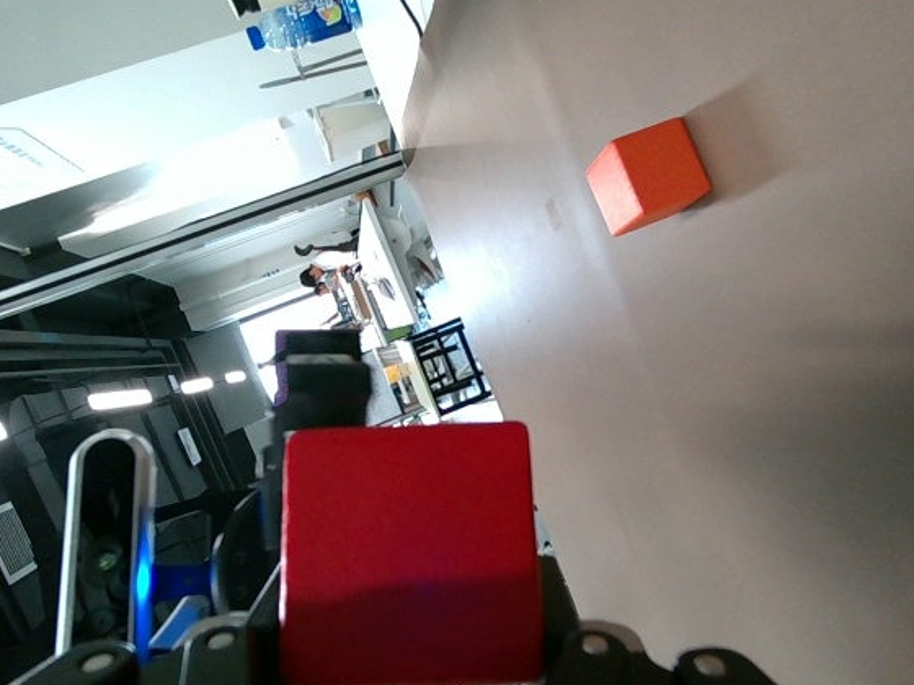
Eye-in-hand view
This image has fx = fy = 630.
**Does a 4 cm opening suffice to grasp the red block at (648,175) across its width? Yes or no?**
no

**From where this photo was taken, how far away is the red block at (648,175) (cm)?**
Around 37.1 cm.

